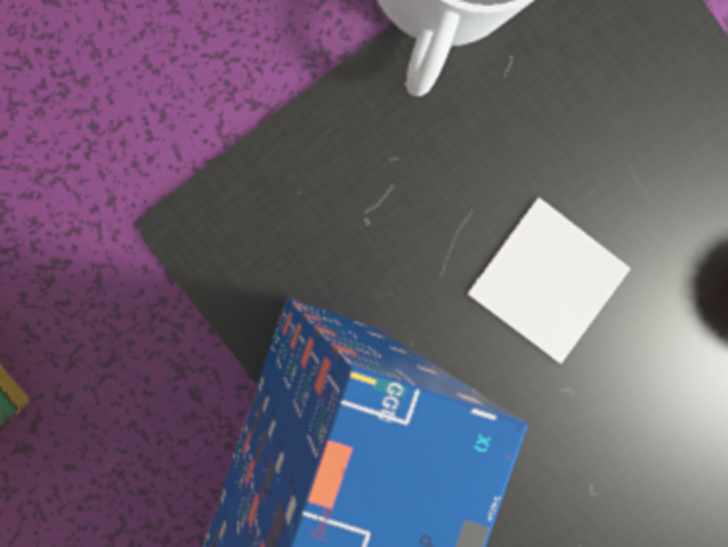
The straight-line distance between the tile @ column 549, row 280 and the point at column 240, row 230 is 170 millimeters.
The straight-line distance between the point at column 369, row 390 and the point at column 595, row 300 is 329 millimeters.
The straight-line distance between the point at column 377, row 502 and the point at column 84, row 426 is 314 millimeters.
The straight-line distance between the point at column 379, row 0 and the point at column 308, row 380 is 273 millimeters.
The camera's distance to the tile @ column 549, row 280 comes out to 572 millimeters.
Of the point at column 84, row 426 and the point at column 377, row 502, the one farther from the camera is the point at column 84, row 426.
